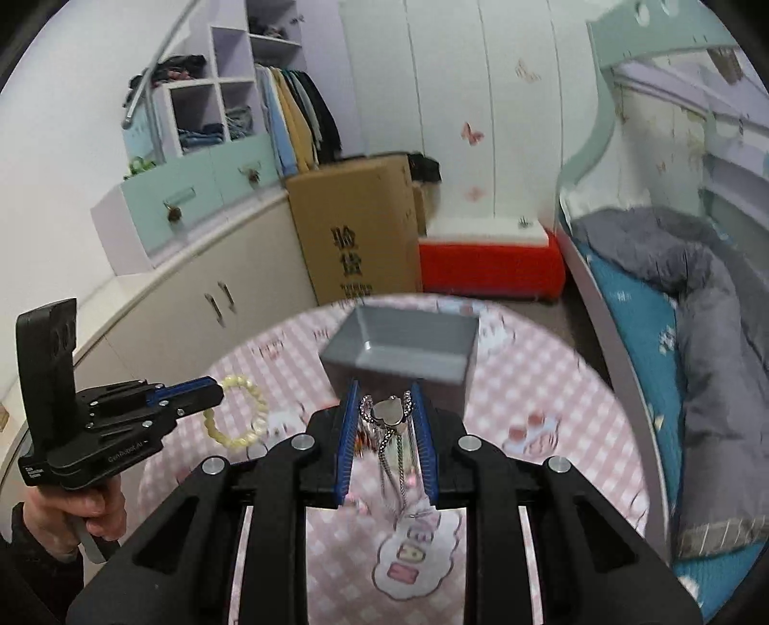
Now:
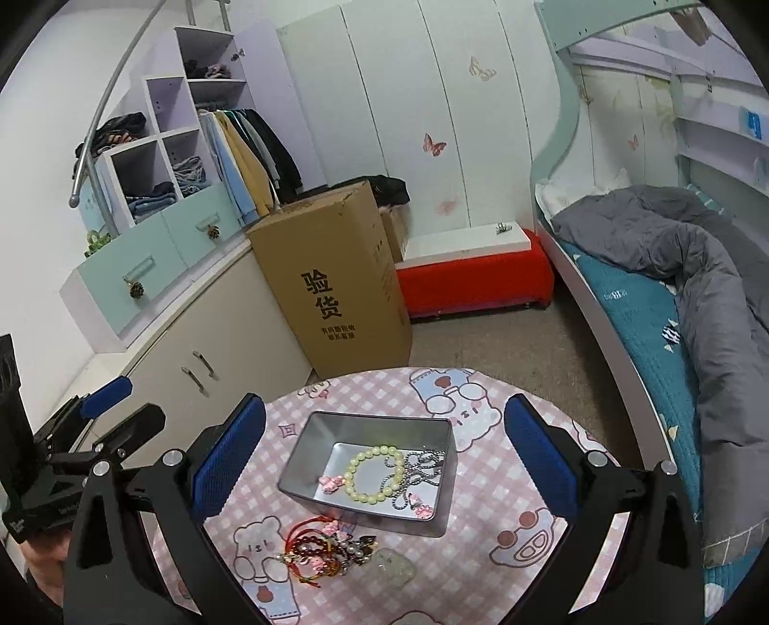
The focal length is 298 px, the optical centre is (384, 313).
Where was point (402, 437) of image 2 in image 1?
[431, 335]
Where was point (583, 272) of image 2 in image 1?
[593, 271]
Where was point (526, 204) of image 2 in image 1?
[549, 204]
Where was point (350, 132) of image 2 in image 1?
[394, 109]
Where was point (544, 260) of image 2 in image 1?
[558, 258]
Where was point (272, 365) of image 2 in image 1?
[288, 312]
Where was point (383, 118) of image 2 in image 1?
[428, 101]
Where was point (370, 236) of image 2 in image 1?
[402, 204]
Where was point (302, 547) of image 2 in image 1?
hidden
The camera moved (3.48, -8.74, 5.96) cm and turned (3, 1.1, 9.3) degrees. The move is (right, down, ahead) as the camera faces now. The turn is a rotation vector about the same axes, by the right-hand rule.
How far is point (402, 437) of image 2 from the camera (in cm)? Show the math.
In image 1: (431, 335)
Lens distortion: too large to triangulate
Depth by eye ≈ 27.3 cm
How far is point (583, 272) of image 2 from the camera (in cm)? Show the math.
In image 1: (593, 271)
Lens distortion: too large to triangulate
Depth by eye ≈ 91.6 cm
